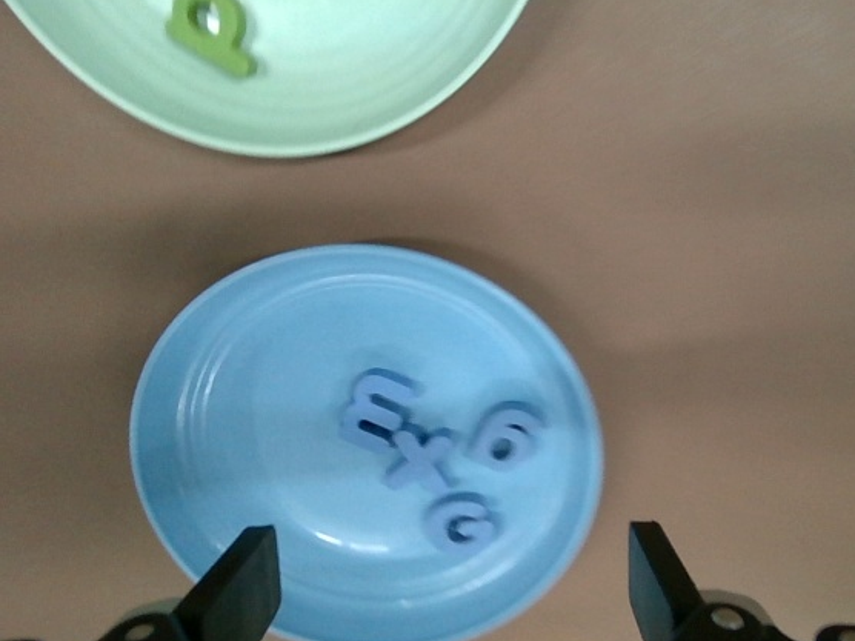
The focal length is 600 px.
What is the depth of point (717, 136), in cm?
23.2
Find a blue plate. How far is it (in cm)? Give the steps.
Pixel: (216, 406)
Endpoints: (172, 321), (562, 573)
Size in the image = sqrt((562 - 172)^2 + (573 - 321)^2) = 464 px
Real size ≈ 19.2 cm
Depth = focal length * real size / size in the image = 600 * 19.2 / 464 = 24.8 cm
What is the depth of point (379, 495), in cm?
27.1
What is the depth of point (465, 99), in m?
0.225
